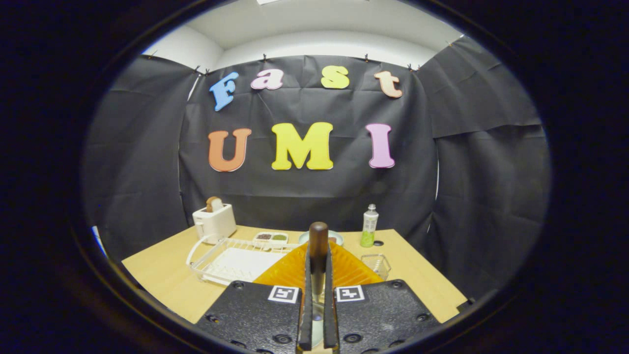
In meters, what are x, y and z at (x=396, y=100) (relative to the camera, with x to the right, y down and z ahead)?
(0.531, -0.637, 0.852)

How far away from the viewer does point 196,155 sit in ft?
2.672

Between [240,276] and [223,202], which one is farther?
[223,202]

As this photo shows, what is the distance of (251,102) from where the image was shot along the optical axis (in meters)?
0.824

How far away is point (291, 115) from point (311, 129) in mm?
161

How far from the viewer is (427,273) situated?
333mm

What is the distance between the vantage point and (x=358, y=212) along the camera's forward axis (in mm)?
888

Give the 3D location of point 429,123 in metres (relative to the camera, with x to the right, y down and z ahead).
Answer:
(0.774, -0.468, 0.829)

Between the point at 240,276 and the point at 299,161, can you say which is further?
the point at 299,161

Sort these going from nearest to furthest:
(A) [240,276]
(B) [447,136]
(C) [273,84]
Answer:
(A) [240,276], (B) [447,136], (C) [273,84]

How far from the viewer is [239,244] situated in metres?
0.570

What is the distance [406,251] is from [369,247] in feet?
0.535

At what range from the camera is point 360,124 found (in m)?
0.870

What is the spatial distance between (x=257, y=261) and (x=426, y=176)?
3.466ft

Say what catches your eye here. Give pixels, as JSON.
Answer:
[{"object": "plate", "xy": [335, 239]}, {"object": "spoon", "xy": [318, 250]}]

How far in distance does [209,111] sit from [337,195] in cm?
110.3

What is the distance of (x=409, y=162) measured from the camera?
2.861 ft

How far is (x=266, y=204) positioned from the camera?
872mm
